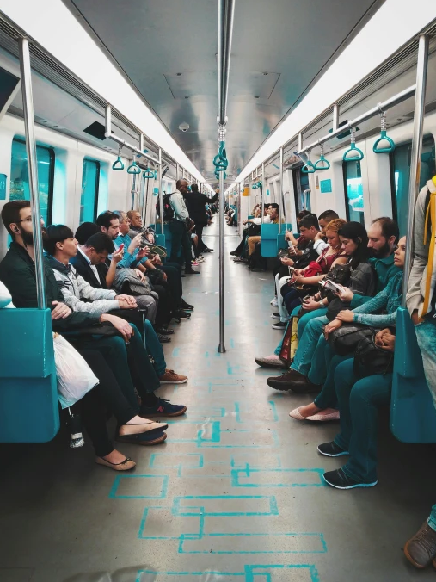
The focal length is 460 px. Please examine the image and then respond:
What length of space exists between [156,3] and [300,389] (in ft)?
9.75

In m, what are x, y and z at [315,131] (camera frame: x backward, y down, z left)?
(-5.98, -2.10, -1.28)

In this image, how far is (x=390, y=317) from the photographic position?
113 inches

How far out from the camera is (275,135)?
27.3 feet

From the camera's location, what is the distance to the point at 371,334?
2.79 meters

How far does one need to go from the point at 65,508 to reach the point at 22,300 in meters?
1.18

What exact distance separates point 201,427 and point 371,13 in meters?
3.03

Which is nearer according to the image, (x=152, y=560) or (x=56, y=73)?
(x=152, y=560)

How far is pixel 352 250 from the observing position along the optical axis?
12.3ft

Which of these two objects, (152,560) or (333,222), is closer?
(152,560)

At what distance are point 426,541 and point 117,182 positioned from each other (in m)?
6.85

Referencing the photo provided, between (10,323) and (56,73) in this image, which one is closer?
(10,323)

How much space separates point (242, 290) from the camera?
27.6 ft

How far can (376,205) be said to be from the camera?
5.51 m

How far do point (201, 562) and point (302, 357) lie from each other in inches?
77.5

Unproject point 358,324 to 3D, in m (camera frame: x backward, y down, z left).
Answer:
(-3.05, 0.22, -0.94)

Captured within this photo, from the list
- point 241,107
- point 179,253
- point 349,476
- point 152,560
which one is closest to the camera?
point 152,560

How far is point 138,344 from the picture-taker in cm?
335

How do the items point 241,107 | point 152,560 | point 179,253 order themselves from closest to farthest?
point 152,560 → point 241,107 → point 179,253

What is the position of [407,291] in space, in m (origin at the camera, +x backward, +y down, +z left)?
(-2.25, 0.00, -0.93)

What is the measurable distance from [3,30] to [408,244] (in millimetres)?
2295

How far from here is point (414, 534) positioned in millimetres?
2136

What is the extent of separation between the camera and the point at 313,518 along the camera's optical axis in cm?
229
